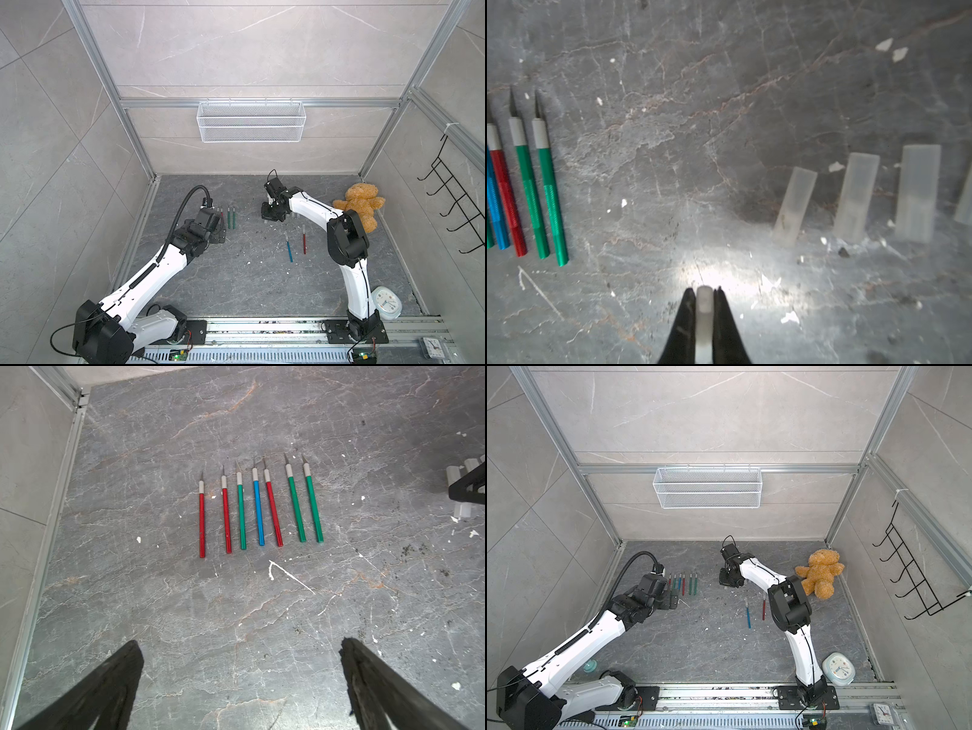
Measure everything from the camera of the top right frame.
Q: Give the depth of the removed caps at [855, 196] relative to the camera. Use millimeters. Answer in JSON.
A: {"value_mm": 113}
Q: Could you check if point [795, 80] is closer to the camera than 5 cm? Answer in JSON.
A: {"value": false}
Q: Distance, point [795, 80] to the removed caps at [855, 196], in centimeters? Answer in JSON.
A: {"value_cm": 6.4}
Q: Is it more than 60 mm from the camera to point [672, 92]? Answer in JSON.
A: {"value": true}
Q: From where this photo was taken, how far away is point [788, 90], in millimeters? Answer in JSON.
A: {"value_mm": 111}
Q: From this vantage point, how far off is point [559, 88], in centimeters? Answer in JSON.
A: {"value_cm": 13.6}
